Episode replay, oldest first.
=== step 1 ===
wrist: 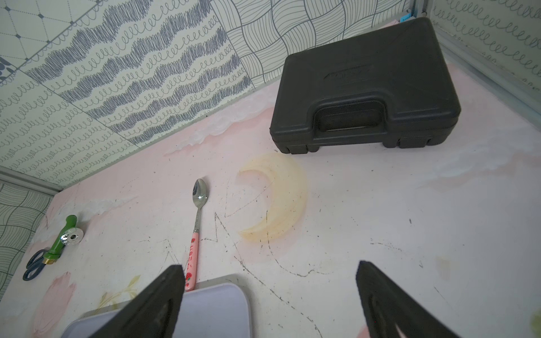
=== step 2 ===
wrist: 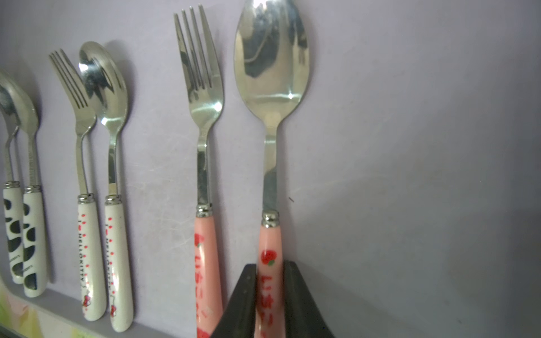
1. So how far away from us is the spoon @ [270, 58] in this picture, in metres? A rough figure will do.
0.09 m
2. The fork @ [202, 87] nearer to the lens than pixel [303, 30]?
no
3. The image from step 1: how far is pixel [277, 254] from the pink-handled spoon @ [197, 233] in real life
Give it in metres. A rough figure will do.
0.15 m
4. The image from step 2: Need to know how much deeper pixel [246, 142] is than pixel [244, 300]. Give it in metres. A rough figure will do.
0.03 m
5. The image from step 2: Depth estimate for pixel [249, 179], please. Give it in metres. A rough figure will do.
0.10 m
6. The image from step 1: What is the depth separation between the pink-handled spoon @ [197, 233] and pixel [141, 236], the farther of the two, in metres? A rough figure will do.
0.06 m
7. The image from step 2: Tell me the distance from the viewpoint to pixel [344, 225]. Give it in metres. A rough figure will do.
0.09 m
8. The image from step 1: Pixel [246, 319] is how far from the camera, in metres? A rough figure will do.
0.24 m
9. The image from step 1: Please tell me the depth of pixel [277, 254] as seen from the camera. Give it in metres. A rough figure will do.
0.27 m
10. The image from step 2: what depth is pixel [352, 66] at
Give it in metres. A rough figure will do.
0.08 m
